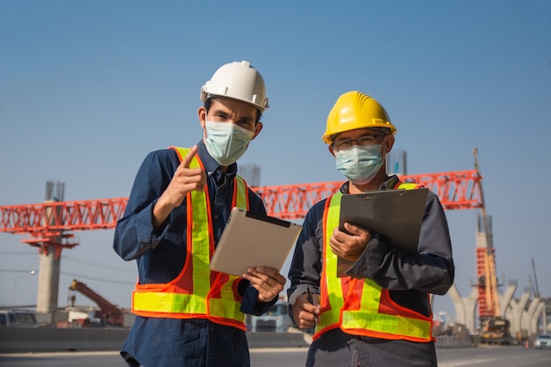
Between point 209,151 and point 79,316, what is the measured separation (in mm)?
43160

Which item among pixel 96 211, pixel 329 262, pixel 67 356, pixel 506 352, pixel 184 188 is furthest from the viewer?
pixel 96 211

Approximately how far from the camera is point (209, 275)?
2.78 meters

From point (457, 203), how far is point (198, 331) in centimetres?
4750

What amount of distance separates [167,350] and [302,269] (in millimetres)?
934

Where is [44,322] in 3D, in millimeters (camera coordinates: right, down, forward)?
(-13526, 8142, 38906)

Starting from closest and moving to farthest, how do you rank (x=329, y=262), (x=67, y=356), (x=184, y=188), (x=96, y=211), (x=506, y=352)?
(x=184, y=188) < (x=329, y=262) < (x=67, y=356) < (x=506, y=352) < (x=96, y=211)

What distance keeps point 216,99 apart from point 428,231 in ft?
3.73

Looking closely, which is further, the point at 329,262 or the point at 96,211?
the point at 96,211

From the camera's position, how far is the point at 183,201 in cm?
282

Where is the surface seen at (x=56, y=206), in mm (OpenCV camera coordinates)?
(-19521, 2042, 59312)

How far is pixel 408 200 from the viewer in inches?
105

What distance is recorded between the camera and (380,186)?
3.27 metres

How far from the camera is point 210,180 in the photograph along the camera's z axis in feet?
9.87

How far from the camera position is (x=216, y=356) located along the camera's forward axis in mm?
2691

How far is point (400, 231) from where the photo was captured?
9.21 ft

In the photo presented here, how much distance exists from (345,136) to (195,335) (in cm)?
128

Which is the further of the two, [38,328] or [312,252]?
[38,328]

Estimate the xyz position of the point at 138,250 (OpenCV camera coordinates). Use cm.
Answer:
(-54, 26, 262)

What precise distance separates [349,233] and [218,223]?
0.58 meters

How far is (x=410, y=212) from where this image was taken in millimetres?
2721

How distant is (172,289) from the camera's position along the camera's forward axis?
268cm

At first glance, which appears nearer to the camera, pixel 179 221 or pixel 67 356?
pixel 179 221
